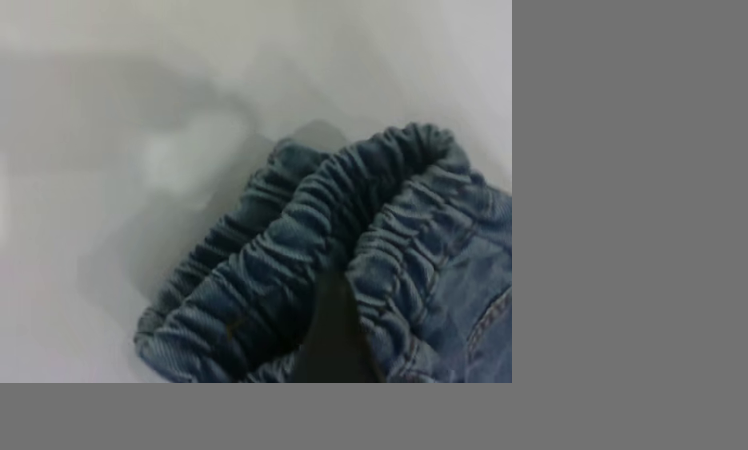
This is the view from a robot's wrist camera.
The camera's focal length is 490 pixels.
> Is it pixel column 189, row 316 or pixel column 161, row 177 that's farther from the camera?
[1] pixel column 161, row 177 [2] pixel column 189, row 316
[1] pixel column 161, row 177
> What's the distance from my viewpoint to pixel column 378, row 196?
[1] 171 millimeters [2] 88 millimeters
[1] 171 millimeters
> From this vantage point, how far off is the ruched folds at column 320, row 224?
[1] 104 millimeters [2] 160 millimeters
[2] 160 millimeters
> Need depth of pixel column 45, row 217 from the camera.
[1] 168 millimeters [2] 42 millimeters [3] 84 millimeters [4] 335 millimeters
[1] 168 millimeters
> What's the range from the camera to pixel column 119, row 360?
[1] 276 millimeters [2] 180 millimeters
[2] 180 millimeters
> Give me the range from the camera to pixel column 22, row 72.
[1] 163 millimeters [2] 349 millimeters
[1] 163 millimeters
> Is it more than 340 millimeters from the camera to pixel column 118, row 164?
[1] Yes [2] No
[2] No
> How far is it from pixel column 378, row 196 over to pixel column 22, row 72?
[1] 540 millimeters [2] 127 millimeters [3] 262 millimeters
[2] 127 millimeters
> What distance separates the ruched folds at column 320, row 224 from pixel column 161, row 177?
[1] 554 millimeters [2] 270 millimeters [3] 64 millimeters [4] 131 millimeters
[3] 64 millimeters
